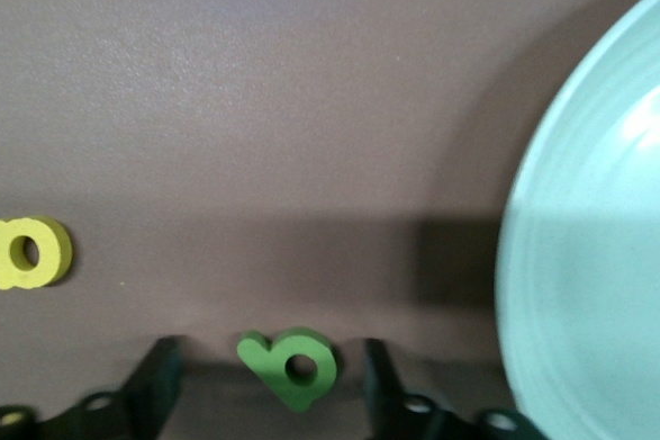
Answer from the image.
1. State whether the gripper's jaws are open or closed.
Open
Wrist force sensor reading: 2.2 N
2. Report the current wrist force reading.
2.2 N
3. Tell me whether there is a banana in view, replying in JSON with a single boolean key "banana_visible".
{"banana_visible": false}
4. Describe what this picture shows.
A gripper's black jaws are around a small green piece with a hole in it on a brownish surface, with a similar yellow piece at the left and a pale turquoise round dish at the right.
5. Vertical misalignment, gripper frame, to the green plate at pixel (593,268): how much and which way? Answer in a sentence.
I'd say 4.0 centimeters up.
